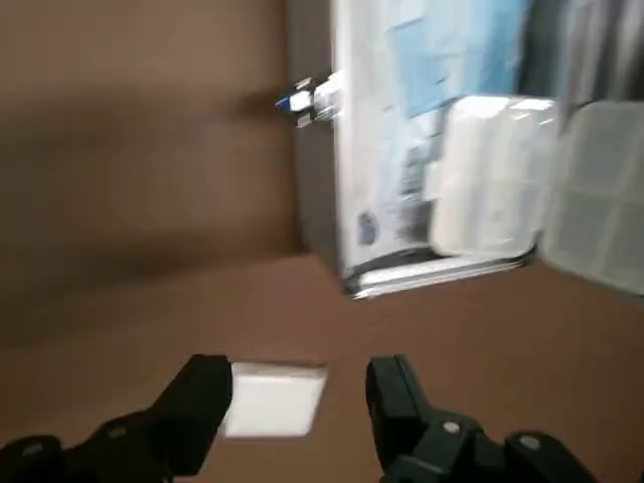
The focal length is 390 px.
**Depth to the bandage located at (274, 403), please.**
roughly 39.9 centimetres

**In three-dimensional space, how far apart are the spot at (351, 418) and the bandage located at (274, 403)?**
roughly 10.7 centimetres

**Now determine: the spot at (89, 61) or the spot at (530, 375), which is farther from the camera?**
the spot at (530, 375)

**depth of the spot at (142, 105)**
roughly 28.6 centimetres

